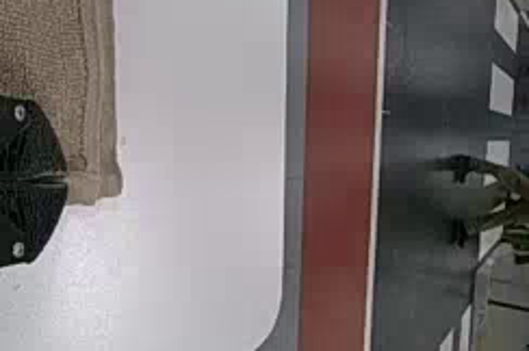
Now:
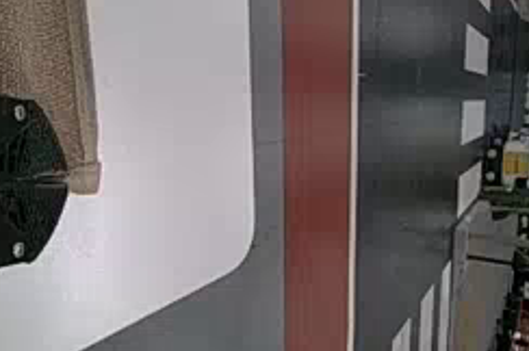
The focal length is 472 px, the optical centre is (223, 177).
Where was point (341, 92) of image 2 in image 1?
[364, 127]
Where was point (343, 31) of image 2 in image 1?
[369, 66]
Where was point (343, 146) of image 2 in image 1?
[364, 182]
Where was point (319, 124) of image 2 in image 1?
[341, 159]
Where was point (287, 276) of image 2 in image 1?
[302, 315]
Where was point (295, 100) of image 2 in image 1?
[318, 134]
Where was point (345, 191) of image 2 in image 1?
[365, 229]
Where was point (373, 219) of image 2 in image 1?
[393, 259]
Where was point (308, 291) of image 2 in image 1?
[323, 331]
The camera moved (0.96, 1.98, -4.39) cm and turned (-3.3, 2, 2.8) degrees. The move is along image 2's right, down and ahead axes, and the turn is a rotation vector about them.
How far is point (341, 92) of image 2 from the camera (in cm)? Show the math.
In image 1: (364, 127)
Lens distortion: small
Corrected for the turn = (364, 127) rotated by (3.3, -2, -2.8) degrees = (344, 93)
Disparity in x = 344 - 341 = 3 px, too small to triangulate
Estimated depth ≈ 267.1 cm
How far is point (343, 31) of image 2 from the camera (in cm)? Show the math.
In image 1: (369, 66)
Lens distortion: small
Corrected for the turn = (369, 66) rotated by (3.3, -2, -2.8) degrees = (347, 31)
Disparity in x = 347 - 343 = 4 px, too small to triangulate
Estimated depth ≈ 262.8 cm
